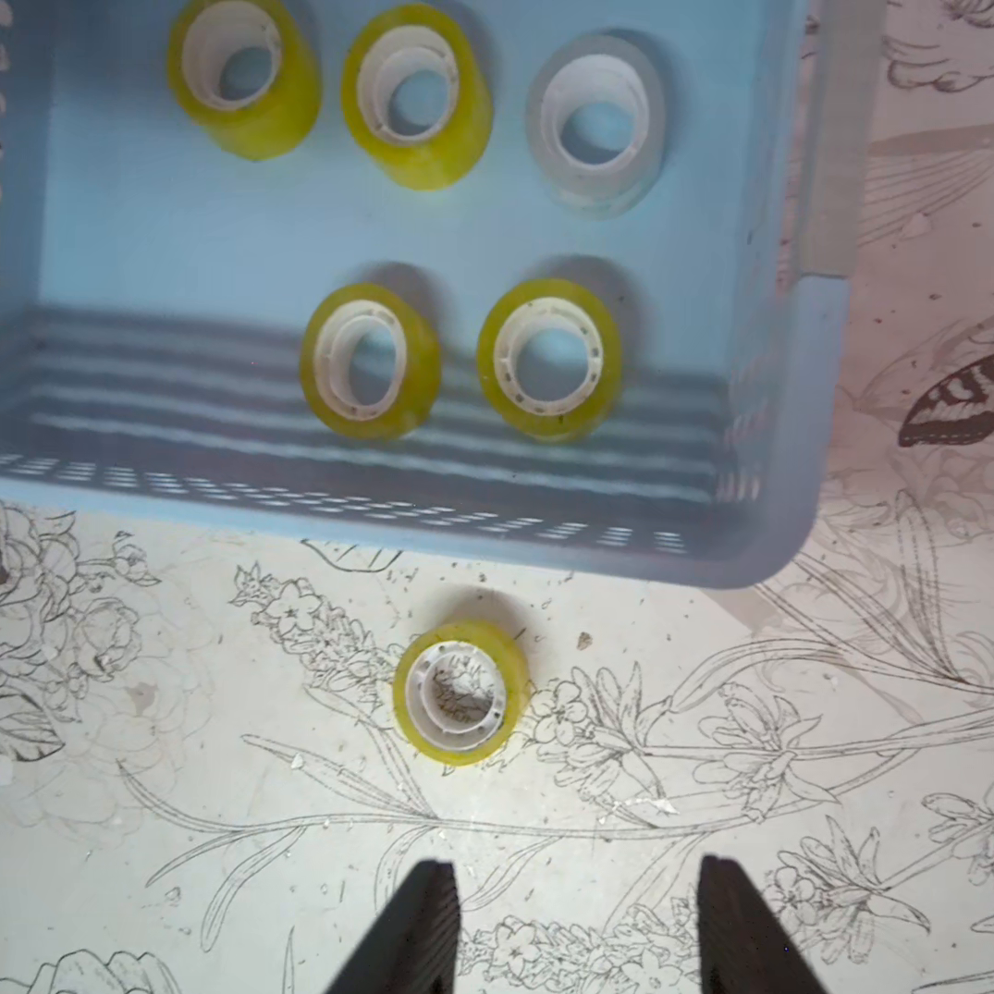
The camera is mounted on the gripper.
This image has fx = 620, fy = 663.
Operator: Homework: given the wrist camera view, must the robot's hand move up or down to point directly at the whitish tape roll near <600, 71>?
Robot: up
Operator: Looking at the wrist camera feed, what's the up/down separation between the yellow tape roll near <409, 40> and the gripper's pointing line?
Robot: 13.7 centimeters up
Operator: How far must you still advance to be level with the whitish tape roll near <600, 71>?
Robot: 18.7 centimeters
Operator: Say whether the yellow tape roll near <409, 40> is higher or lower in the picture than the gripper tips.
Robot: higher
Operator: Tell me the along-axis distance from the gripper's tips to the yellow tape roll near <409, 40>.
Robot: 19.6 centimeters
